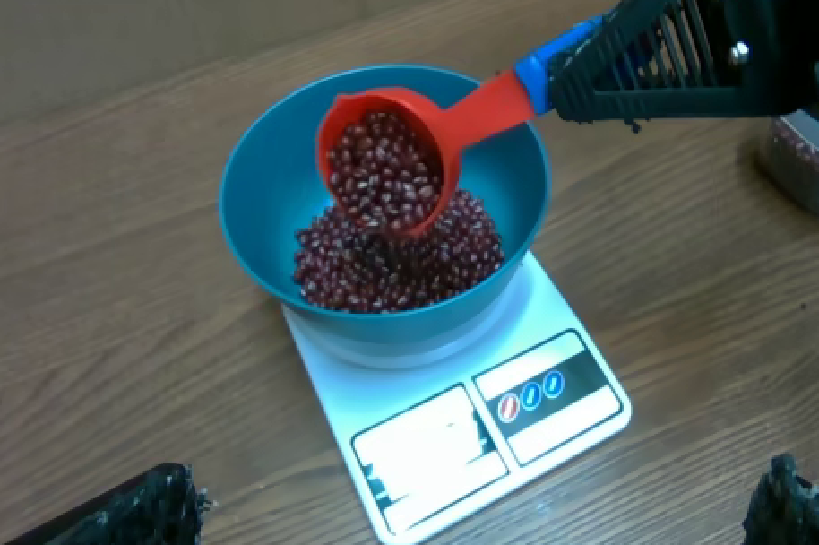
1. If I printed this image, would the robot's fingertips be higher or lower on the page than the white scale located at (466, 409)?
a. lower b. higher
a
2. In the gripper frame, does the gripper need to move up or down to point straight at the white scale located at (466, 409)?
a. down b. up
a
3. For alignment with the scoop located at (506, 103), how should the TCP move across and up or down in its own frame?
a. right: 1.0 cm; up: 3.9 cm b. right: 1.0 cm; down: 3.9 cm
a
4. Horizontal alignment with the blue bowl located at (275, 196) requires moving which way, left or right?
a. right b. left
b
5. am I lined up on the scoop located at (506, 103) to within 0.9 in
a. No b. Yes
a
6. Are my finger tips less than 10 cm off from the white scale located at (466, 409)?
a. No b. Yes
a
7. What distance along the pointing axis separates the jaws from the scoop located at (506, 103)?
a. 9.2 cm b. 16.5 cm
b
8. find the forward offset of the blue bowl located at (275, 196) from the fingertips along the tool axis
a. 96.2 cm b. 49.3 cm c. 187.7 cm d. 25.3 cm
d
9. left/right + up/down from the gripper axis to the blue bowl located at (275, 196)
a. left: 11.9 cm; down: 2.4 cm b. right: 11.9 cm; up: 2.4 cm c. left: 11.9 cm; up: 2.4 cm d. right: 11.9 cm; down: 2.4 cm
a
